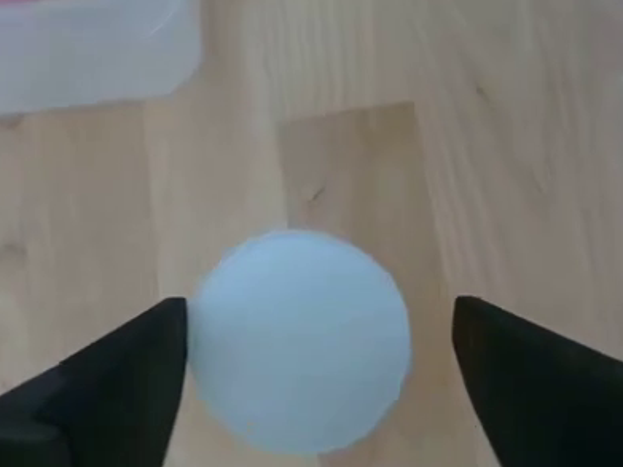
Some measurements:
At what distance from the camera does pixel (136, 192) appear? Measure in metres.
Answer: 0.175m.
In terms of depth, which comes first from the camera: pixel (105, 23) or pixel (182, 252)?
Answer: Pixel (105, 23).
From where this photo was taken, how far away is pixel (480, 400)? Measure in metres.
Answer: 0.098m.
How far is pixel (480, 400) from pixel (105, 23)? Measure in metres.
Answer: 0.126m.
